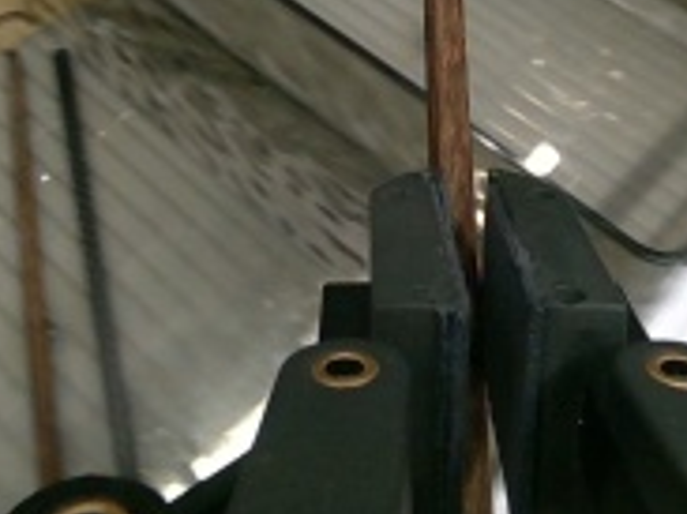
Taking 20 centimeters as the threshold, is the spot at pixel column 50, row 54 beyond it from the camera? yes
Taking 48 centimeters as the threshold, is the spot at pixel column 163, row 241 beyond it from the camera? no
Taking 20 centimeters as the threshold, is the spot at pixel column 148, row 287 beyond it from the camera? yes
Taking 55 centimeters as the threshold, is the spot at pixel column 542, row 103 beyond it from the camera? no
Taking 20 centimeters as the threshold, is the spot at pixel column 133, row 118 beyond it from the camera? yes
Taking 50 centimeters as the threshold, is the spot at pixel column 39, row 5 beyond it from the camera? no
